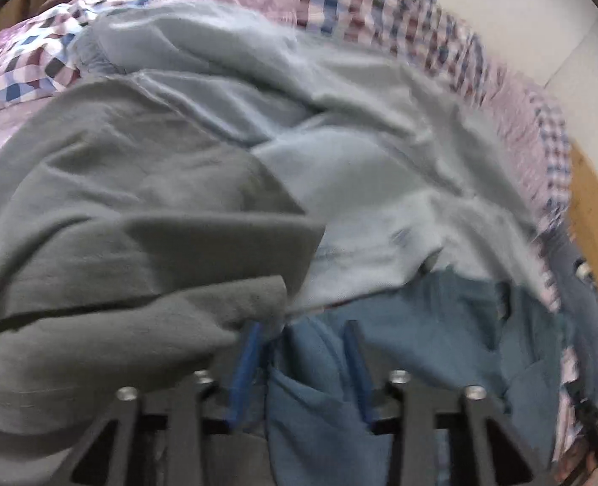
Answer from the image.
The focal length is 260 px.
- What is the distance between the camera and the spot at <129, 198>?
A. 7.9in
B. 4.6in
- B. 4.6in
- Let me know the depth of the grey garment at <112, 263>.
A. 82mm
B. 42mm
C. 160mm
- A. 82mm
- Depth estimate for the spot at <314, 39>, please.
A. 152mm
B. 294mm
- B. 294mm
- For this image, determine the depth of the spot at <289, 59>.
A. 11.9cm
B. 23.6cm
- B. 23.6cm
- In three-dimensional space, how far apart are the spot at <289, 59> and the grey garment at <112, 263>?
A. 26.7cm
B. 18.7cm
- A. 26.7cm
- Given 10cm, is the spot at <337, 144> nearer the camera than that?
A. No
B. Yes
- A. No
